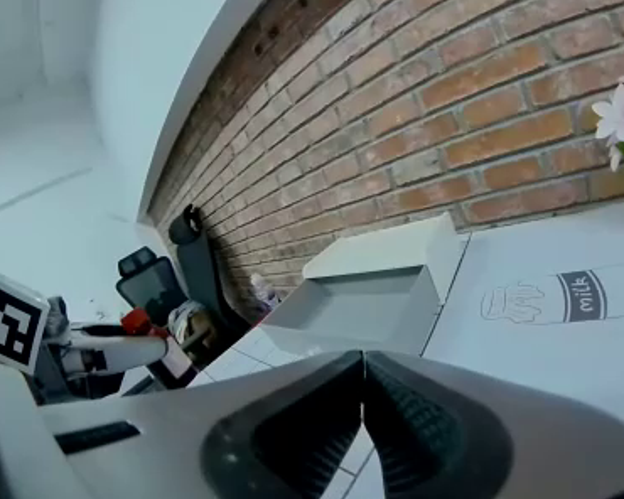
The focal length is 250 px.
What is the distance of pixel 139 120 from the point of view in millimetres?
1104

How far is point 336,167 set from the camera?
0.61 metres

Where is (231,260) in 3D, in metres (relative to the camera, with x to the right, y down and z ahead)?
(-0.425, 0.060, 1.358)

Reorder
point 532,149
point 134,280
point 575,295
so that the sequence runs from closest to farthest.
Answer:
point 575,295, point 532,149, point 134,280

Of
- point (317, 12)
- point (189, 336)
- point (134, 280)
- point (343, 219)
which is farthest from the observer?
point (134, 280)

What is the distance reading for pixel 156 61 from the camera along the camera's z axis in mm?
751

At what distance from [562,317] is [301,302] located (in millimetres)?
382

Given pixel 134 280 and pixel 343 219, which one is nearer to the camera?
pixel 343 219

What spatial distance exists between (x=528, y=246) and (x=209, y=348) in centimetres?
127.1

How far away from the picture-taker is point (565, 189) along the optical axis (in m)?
0.29

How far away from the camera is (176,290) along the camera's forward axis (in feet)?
7.36

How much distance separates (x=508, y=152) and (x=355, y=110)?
0.33 m

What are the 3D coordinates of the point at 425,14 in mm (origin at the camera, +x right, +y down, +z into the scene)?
(182, -413, 310)

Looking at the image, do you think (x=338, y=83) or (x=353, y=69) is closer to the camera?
(x=353, y=69)

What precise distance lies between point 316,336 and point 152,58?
112.0 cm

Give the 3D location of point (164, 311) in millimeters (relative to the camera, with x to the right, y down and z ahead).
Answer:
(-1298, 542, 2137)

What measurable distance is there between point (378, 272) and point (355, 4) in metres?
0.53

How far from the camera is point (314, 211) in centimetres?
74.0

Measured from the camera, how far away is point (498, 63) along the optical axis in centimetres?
27.7

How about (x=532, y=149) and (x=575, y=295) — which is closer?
(x=575, y=295)

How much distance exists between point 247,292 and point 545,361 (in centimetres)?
139.6

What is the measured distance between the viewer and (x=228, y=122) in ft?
2.75

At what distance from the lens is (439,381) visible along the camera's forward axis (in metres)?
0.07
